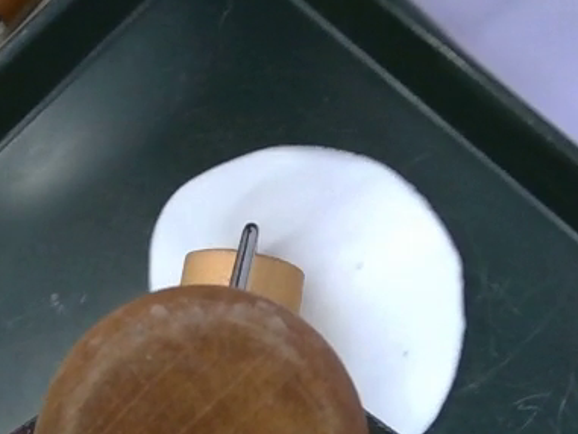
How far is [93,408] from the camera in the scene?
0.222 feet

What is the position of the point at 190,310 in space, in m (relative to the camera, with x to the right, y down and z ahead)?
(-0.011, 0.011, 0.073)

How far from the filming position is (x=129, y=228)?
25.5cm

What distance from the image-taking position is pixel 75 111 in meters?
0.27

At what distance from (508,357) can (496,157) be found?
77 millimetres

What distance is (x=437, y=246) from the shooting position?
0.807 ft

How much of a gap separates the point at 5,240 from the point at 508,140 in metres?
0.20

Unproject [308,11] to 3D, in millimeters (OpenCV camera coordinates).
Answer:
(7, -85, 279)

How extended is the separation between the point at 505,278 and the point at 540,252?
17 millimetres

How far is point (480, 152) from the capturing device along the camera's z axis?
10.52 inches

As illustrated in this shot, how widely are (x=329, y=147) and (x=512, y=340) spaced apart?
0.10 metres

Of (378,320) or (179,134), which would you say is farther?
(179,134)

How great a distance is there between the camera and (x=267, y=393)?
70mm

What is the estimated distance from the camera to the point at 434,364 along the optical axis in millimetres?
235

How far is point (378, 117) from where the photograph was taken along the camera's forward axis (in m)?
0.27

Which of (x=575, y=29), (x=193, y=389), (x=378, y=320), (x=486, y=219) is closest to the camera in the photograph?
(x=193, y=389)

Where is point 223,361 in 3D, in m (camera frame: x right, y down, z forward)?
(-0.007, 0.016, 0.071)

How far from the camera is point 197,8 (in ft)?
0.91

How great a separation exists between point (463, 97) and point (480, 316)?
3.27 inches

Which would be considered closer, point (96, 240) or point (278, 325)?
point (278, 325)

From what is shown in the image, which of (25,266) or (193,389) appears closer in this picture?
(193,389)

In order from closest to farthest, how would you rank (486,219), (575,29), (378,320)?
(378,320)
(486,219)
(575,29)
